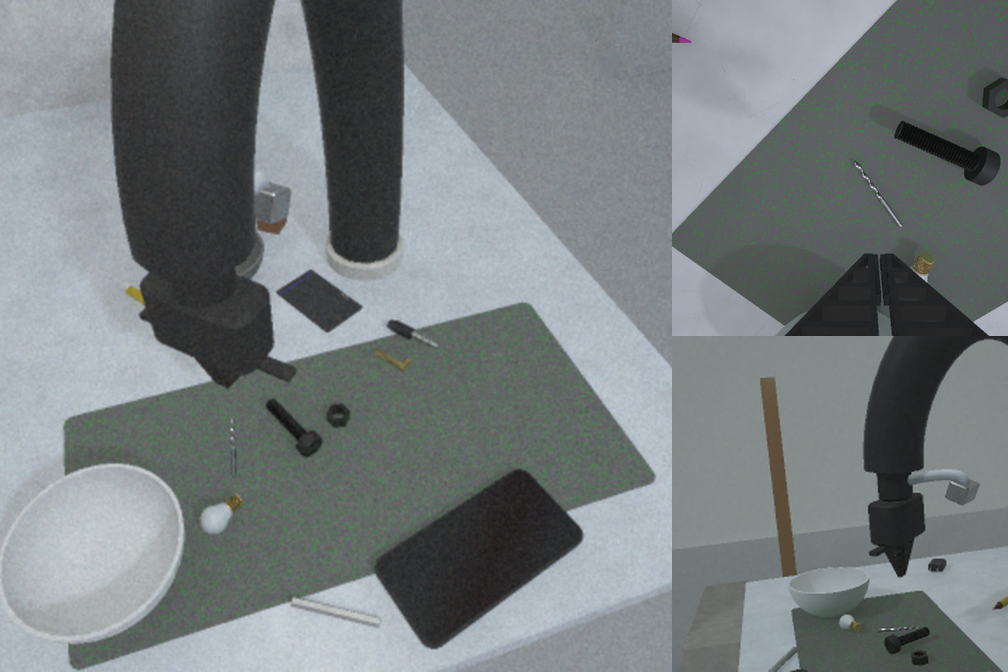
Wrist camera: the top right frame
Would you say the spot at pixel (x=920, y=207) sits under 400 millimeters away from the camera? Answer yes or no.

yes

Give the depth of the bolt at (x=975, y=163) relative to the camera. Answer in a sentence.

The distance between the camera and the bolt at (x=975, y=163) comes out to 174 millimeters.

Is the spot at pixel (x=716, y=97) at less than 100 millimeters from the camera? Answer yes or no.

no

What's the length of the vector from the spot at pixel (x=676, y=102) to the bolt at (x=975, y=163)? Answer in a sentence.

Going straight from the spot at pixel (x=676, y=102) to the bolt at (x=975, y=163) covers 189 millimeters.

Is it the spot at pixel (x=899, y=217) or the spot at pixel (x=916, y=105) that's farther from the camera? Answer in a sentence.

Of the spot at pixel (x=899, y=217) and the spot at pixel (x=916, y=105), the one with the larger depth is the spot at pixel (x=899, y=217).

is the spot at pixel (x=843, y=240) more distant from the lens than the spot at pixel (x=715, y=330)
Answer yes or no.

no

